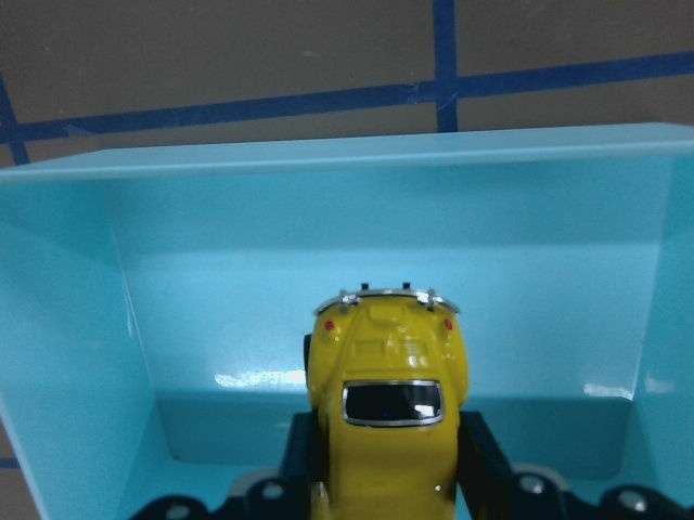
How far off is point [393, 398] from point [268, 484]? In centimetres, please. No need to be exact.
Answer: 4 centimetres.
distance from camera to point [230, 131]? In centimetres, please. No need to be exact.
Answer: 27 centimetres.
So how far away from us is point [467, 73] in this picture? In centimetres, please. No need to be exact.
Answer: 24 centimetres.
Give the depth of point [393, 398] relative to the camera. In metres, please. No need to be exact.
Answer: 0.13 metres.
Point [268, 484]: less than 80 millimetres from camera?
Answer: No.
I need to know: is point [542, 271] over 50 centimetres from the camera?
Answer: No.
